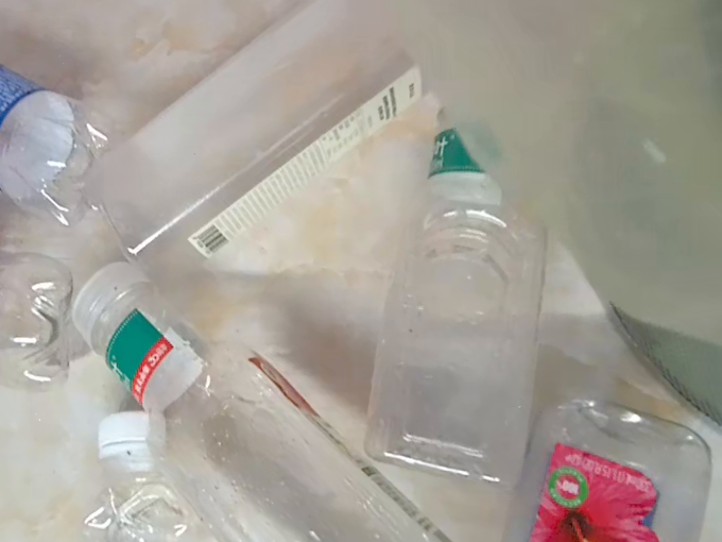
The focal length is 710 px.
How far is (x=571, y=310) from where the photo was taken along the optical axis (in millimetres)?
337

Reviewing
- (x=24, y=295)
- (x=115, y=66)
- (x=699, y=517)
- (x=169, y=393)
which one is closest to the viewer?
(x=699, y=517)

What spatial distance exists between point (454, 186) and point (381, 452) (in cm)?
10.4

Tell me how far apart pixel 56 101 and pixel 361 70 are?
151 mm

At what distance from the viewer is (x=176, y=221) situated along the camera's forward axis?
0.31 m

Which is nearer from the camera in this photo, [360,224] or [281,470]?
[281,470]

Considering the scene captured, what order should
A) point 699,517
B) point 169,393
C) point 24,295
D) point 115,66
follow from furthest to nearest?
point 115,66, point 24,295, point 169,393, point 699,517

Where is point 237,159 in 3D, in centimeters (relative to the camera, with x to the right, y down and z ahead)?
(-5.8, -4.7, 31.4)

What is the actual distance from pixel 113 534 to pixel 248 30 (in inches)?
9.97

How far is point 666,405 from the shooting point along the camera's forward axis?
1.071 feet

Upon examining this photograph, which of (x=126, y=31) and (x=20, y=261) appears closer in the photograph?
(x=20, y=261)

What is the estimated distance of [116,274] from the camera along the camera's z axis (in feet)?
1.04

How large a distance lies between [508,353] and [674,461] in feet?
0.20

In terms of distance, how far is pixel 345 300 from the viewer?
1.135ft

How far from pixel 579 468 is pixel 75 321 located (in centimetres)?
21.7

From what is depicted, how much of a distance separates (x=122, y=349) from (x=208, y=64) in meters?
0.16

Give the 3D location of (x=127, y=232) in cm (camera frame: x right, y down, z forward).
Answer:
(-10.7, -1.7, 30.8)

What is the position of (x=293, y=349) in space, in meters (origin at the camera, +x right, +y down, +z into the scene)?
(-0.035, 0.034, 0.343)

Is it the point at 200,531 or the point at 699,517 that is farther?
the point at 200,531

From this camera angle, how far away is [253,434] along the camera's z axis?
0.926ft

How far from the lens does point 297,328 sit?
1.130 ft

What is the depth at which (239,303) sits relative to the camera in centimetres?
34.9

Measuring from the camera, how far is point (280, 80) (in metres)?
0.32
